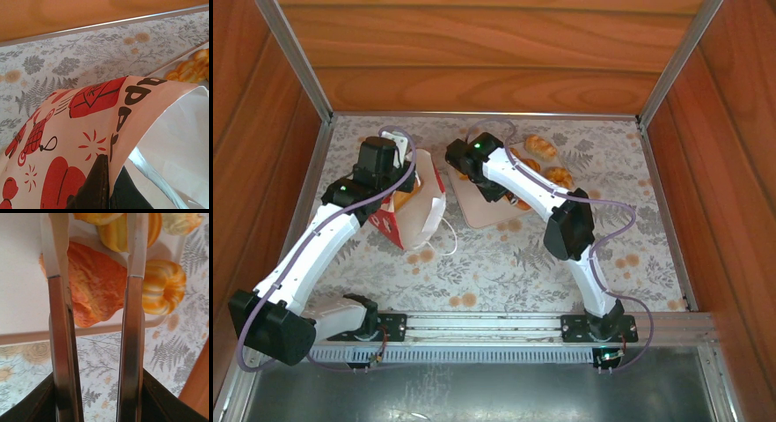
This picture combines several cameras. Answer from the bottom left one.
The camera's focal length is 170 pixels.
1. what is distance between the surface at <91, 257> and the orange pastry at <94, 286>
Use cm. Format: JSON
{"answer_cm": 3.1}
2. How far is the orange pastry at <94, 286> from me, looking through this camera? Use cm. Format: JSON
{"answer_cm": 19.0}
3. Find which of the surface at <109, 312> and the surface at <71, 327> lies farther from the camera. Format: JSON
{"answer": "surface at <109, 312>"}
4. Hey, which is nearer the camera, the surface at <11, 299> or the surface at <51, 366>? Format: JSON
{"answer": "surface at <11, 299>"}
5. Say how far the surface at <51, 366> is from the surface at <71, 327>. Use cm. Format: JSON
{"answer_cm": 18.1}
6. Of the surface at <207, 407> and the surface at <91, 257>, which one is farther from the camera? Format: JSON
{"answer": "surface at <207, 407>"}
